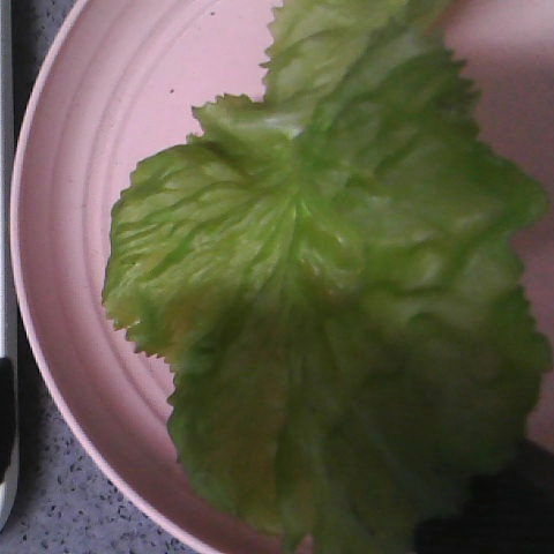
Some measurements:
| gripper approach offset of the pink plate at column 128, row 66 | 96 millimeters |
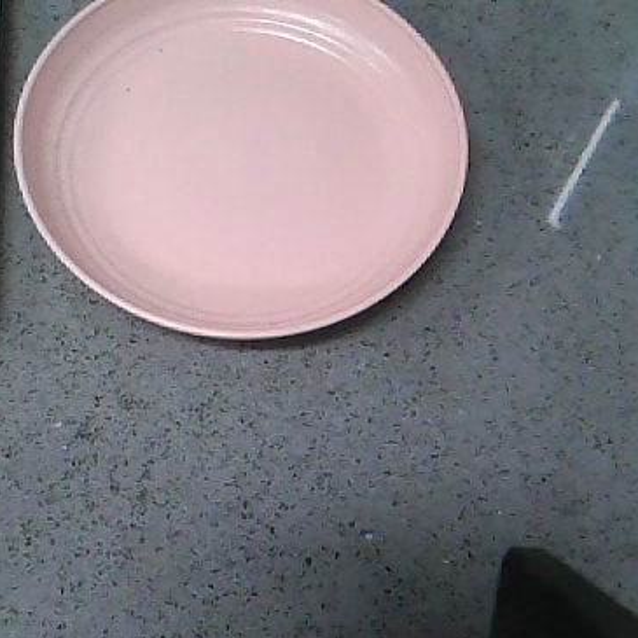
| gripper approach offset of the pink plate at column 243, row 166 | 309 millimeters |
